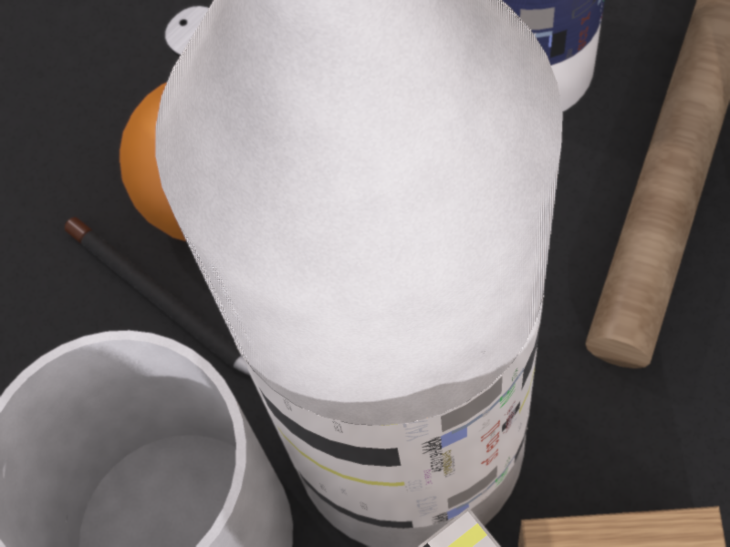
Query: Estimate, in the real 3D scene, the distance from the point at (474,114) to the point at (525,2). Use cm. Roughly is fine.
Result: They're about 24 centimetres apart.
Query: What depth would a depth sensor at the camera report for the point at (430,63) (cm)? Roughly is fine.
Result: Depth: 22 centimetres.
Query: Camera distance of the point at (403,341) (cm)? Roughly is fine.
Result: It's 27 centimetres away.
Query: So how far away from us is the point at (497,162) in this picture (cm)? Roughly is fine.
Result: Roughly 24 centimetres.
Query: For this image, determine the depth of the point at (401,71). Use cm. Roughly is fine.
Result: Approximately 22 centimetres.
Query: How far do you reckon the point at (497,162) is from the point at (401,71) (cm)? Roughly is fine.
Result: My estimate is 3 centimetres.
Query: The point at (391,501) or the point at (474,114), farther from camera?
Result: the point at (391,501)
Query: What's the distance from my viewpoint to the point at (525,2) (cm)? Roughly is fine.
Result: About 46 centimetres.
